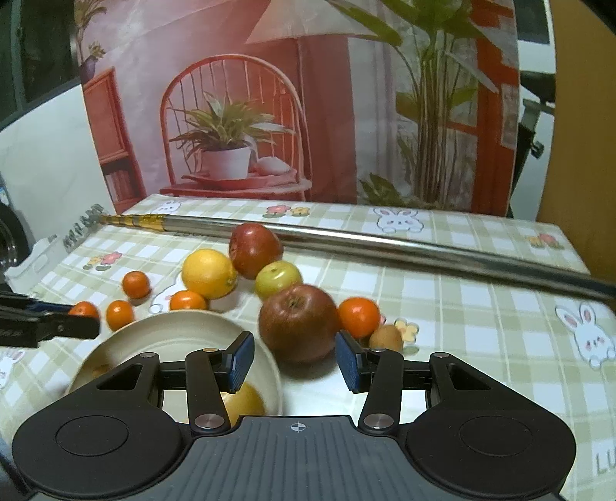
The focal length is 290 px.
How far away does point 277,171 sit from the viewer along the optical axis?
68.8 cm

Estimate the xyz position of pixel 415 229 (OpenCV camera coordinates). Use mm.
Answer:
(173, -59, 391)

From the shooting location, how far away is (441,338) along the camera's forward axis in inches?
9.14

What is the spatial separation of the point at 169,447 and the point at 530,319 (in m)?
0.323

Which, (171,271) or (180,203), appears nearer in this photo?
(171,271)

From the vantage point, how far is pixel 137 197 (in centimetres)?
83.2

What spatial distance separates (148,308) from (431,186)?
0.613 m

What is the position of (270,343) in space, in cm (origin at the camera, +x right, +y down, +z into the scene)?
(-2.0, 5.7, 21.7)

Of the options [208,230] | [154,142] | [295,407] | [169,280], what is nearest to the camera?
[295,407]

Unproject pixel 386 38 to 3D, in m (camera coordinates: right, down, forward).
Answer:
(0.184, -0.473, 0.427)

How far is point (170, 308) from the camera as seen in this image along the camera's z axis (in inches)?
10.62

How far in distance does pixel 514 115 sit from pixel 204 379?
0.718 meters

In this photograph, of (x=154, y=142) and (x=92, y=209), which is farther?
(x=154, y=142)

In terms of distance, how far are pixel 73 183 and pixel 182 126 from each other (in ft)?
2.953

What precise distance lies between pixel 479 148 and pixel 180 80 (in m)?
0.736

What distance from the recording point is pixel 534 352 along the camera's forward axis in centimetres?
19.2

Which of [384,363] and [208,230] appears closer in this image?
[384,363]

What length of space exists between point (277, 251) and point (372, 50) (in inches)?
19.15

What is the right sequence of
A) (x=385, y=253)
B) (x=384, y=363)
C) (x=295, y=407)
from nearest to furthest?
1. (x=384, y=363)
2. (x=295, y=407)
3. (x=385, y=253)

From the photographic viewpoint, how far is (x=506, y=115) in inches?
17.12

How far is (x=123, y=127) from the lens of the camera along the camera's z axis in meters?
0.683

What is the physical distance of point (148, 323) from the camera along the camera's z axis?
253 mm

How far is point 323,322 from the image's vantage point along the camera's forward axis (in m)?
0.211
